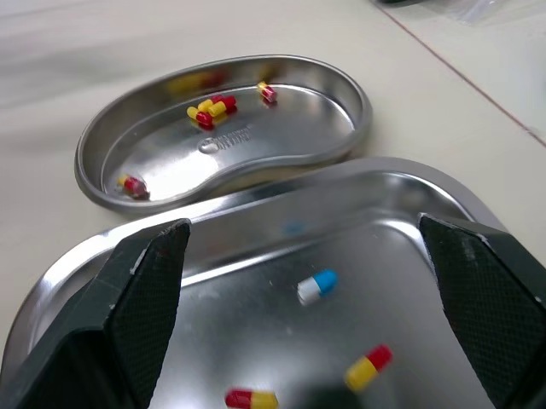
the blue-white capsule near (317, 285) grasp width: 1.0 cm
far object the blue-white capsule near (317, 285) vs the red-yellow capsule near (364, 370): The blue-white capsule
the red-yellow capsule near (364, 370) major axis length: 2.3 cm
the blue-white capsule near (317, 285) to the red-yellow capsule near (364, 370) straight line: 4.1 cm
